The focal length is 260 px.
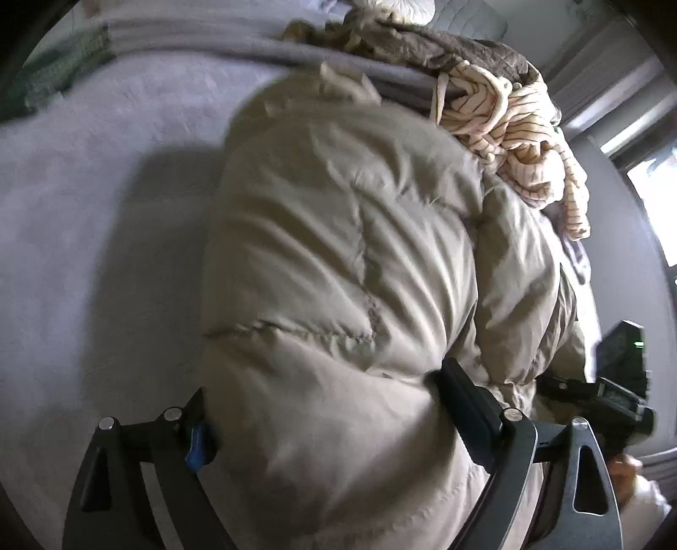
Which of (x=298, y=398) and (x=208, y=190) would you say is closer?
(x=298, y=398)

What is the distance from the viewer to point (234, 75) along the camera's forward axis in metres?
0.215

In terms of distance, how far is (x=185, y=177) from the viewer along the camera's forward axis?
154 mm

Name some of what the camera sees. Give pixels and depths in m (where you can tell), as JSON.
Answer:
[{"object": "bulky beige puffer jacket", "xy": [339, 237]}, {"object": "bright window", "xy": [652, 191]}, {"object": "cream striped garment", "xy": [521, 127], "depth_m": 0.330}, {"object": "lavender bed cover", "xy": [85, 220]}]

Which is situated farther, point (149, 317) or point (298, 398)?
point (149, 317)

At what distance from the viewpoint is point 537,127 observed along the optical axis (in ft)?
1.036

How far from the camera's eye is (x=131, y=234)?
0.126 m

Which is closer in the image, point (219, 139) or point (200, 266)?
point (200, 266)

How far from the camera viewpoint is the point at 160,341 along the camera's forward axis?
120 mm

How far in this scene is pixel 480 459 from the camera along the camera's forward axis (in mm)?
62

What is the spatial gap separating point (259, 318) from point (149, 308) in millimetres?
102

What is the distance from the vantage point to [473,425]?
7.1 centimetres

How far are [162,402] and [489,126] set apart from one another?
0.514 metres

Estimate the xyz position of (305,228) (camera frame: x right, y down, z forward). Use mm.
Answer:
(-12, -20, 84)

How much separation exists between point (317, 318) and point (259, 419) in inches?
1.33

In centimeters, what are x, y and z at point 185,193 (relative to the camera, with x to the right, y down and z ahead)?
(-10.9, -6.7, 15.1)

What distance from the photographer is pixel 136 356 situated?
4.35 inches

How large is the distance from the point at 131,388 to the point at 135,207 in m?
0.117
